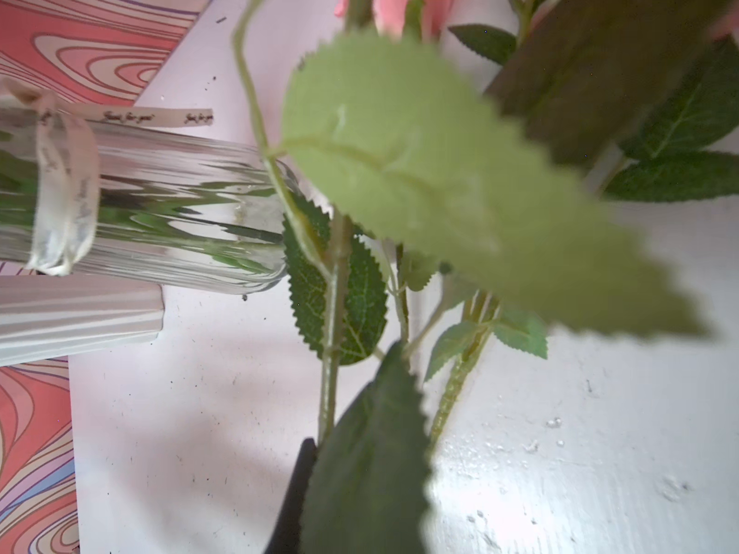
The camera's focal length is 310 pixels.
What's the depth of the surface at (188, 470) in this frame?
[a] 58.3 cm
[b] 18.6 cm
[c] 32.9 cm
[c]

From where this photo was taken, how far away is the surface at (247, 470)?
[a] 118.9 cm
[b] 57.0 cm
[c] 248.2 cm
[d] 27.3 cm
[d]

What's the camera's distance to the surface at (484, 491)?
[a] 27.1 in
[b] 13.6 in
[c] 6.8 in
[c]

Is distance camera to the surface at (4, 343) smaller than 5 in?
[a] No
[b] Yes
[a]

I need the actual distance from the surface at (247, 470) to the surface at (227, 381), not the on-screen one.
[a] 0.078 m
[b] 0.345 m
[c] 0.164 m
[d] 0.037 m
[a]

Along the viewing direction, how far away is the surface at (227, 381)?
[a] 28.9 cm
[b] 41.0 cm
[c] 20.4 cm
[a]

